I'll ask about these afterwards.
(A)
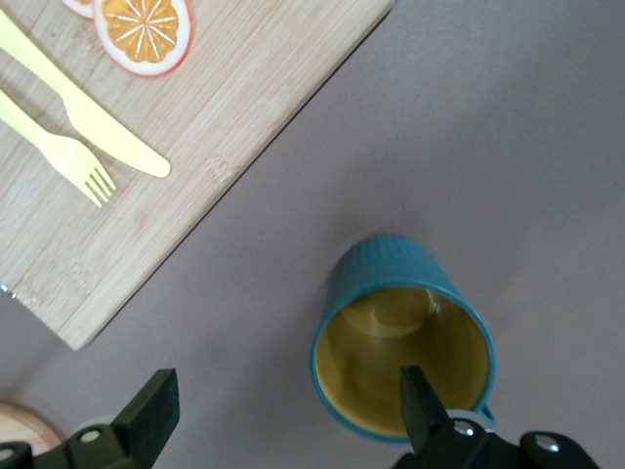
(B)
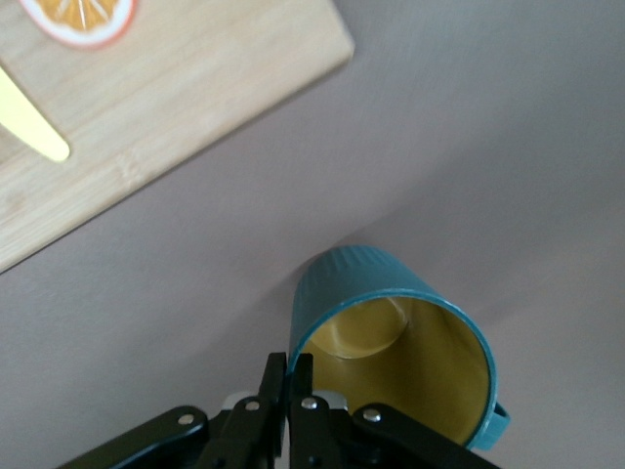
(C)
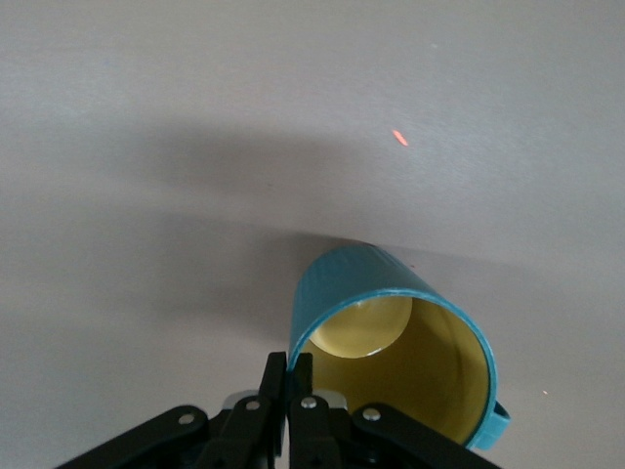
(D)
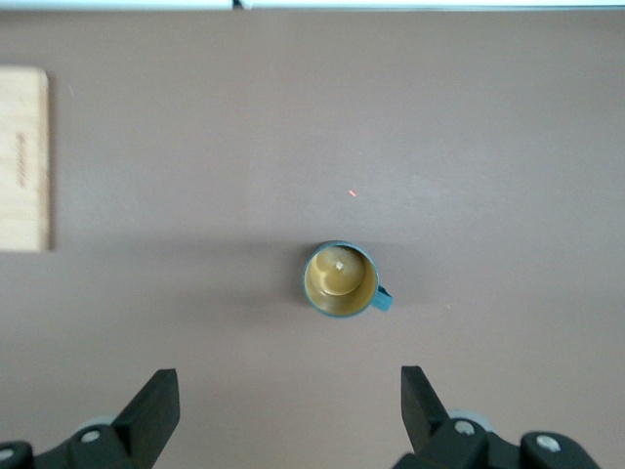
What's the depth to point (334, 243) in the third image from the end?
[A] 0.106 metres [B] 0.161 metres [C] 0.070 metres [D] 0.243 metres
[D] 0.243 metres
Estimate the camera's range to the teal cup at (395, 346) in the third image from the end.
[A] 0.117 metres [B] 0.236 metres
[B] 0.236 metres
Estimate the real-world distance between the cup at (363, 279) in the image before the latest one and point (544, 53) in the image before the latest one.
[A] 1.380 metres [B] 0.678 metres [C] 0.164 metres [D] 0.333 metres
[C] 0.164 metres
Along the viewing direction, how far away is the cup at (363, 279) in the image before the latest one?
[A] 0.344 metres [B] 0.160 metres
[B] 0.160 metres
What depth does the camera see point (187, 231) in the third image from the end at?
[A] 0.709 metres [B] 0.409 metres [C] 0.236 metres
[C] 0.236 metres
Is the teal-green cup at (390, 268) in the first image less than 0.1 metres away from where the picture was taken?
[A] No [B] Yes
[A] No
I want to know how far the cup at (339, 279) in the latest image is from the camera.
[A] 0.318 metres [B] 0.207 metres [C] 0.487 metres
[C] 0.487 metres
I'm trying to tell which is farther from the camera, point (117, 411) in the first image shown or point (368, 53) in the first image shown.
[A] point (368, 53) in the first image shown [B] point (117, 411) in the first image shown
[B] point (117, 411) in the first image shown
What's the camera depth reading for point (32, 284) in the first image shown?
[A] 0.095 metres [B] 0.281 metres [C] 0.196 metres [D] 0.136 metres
[B] 0.281 metres
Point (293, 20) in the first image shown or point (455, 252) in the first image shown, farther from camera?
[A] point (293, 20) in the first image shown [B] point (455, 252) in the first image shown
[B] point (455, 252) in the first image shown
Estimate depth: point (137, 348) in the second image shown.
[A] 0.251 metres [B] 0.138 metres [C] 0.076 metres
[A] 0.251 metres
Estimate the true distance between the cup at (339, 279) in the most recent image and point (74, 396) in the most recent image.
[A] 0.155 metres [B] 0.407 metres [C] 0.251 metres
[B] 0.407 metres
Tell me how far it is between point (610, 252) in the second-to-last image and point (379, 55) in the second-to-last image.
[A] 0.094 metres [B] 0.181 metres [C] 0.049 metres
[B] 0.181 metres
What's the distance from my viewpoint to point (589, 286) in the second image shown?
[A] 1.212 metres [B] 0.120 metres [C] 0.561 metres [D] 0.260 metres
[D] 0.260 metres
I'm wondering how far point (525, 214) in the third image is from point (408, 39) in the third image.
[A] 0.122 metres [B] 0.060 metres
[A] 0.122 metres
